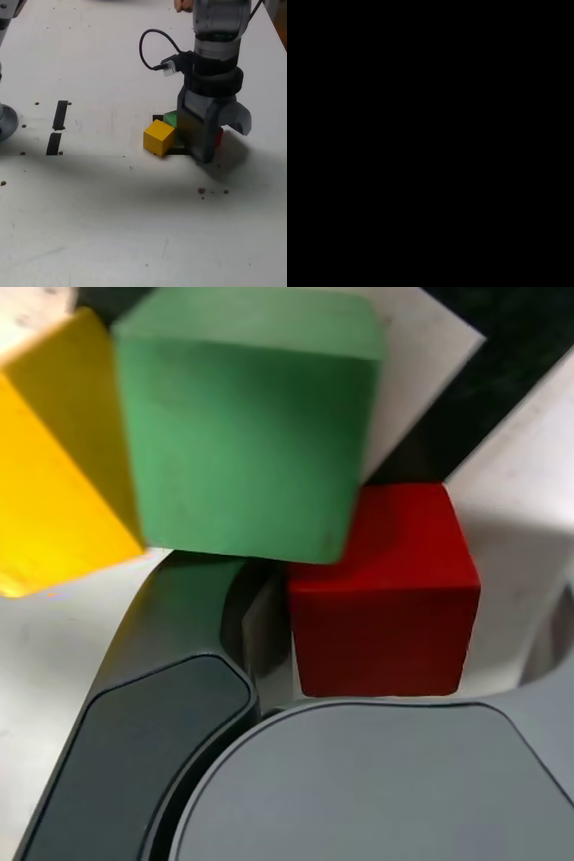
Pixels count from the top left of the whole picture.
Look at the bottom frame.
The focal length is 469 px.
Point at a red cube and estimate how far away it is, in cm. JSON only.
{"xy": [383, 591], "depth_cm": 9.4}
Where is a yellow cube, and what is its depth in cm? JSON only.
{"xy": [8, 467], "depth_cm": 7.9}
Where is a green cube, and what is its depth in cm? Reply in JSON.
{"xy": [241, 420], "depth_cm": 7.2}
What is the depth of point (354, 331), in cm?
7.4
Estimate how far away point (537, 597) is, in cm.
14.5
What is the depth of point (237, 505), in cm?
8.2
